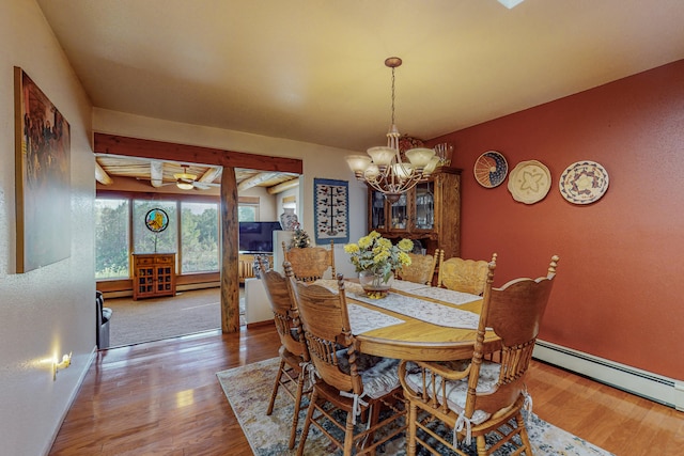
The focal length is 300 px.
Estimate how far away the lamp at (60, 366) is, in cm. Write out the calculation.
Opposite edges: (70, 351), (53, 380)
True size ≈ 22.1 cm
Size in pixels = sqrt((70 - 53)^2 + (380 - 351)^2) = 34 px
Depth = focal length * true size / size in pixels = 300 * 22.1 / 34 = 195.0 cm
